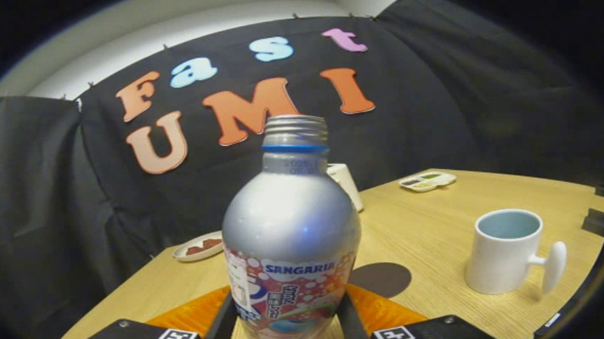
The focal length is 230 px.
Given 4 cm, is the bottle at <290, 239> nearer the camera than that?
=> No
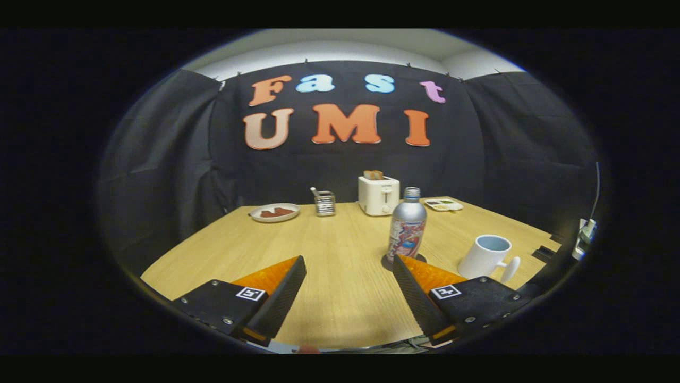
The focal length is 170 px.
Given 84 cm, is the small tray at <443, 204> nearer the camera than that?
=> Yes
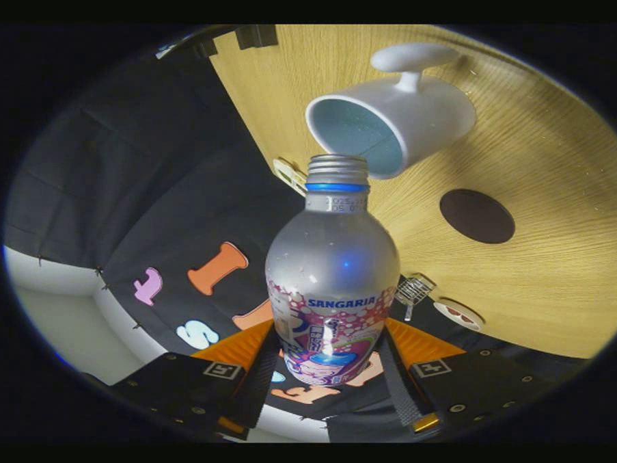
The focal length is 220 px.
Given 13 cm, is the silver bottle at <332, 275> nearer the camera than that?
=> Yes
